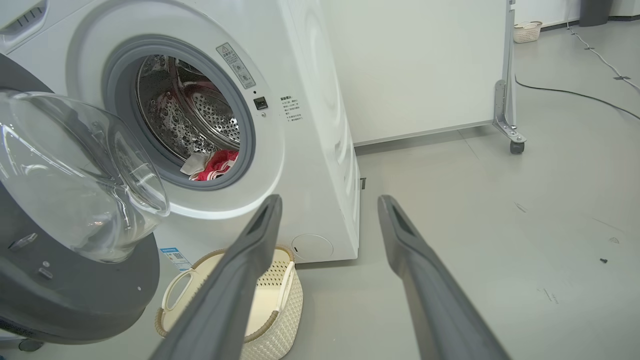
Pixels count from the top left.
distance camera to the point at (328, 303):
62 cm.
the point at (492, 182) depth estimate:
82 cm.
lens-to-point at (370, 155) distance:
120 cm.
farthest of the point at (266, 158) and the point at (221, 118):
The point at (221, 118).
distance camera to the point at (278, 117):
46 cm.
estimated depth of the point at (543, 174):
79 cm.
